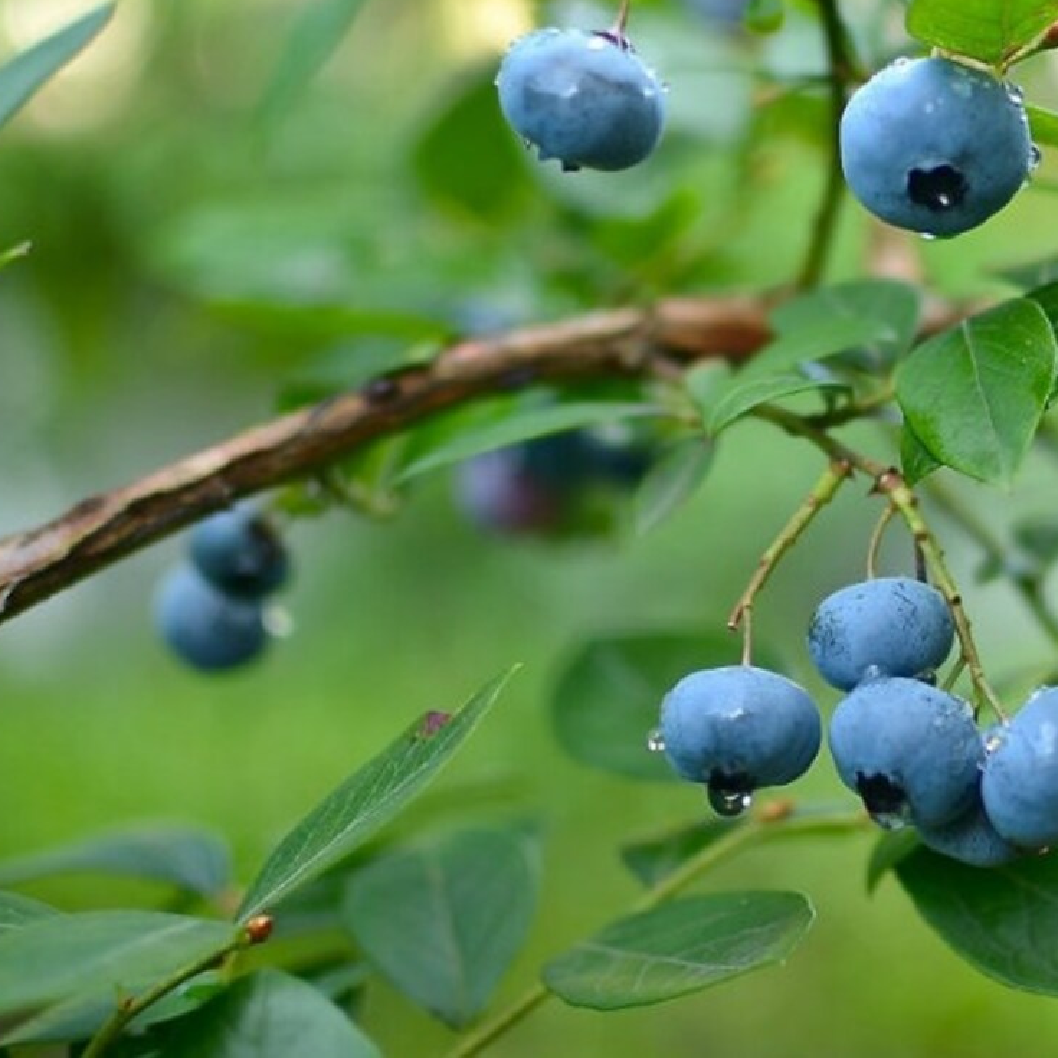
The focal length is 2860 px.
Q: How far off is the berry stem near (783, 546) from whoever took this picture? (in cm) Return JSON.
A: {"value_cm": 23.2}
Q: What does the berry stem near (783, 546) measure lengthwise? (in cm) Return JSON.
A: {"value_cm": 1.7}
